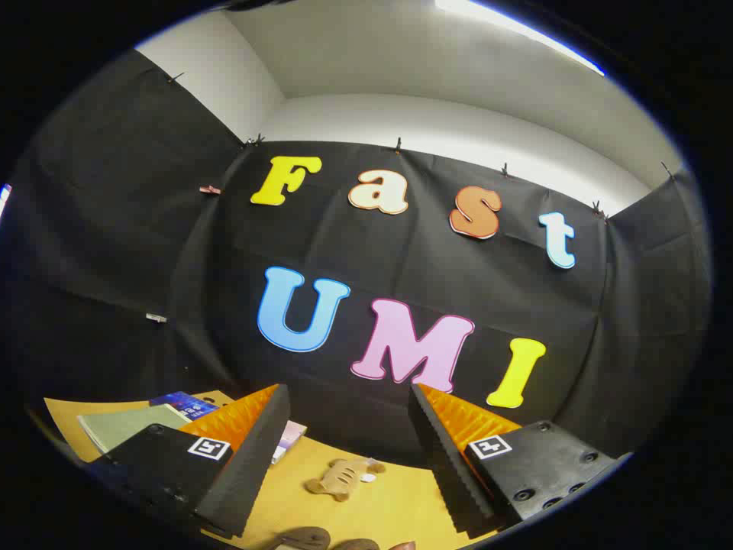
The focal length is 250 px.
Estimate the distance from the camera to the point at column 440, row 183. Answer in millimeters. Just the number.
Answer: 972
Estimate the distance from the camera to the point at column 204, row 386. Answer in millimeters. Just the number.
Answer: 840
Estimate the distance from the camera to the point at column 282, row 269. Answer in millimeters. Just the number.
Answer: 929
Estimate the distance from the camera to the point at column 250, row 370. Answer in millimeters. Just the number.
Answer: 832
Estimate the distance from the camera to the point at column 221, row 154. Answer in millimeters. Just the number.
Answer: 1124
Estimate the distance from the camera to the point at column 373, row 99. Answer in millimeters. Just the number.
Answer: 1303
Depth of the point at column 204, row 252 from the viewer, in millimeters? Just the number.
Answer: 1021
